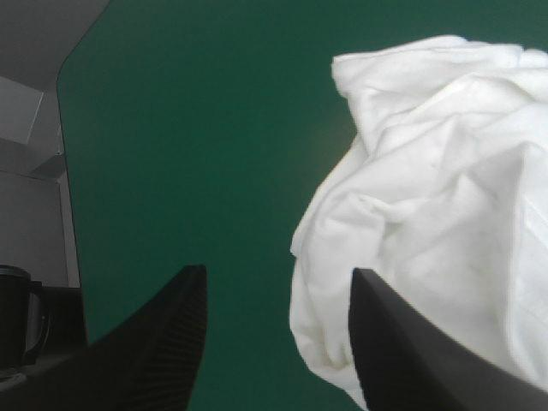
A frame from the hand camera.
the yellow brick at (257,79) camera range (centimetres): Can't see any yellow brick
